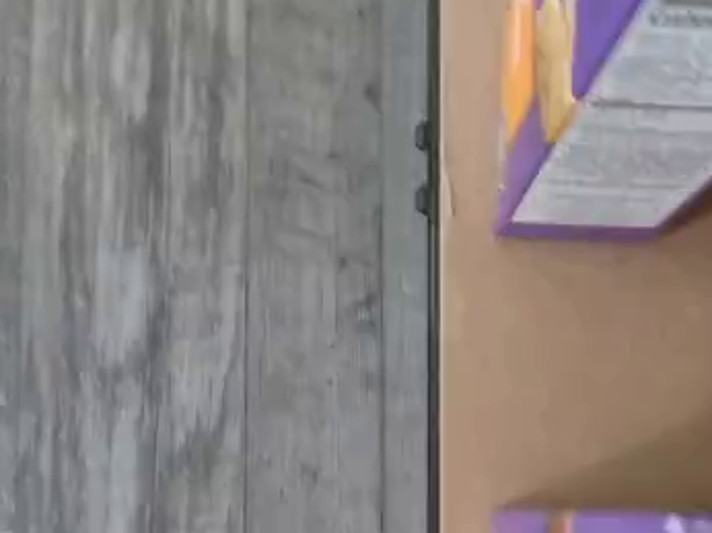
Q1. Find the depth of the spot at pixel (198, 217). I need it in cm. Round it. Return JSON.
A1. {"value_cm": 44}

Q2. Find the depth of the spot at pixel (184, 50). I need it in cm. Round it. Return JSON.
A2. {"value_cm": 45}

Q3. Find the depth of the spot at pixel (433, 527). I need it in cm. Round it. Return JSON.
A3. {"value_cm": 36}

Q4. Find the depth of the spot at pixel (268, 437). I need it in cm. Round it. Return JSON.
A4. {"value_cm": 43}

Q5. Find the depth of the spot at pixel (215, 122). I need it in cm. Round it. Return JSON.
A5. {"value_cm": 45}

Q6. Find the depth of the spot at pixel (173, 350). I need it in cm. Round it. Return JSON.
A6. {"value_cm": 43}

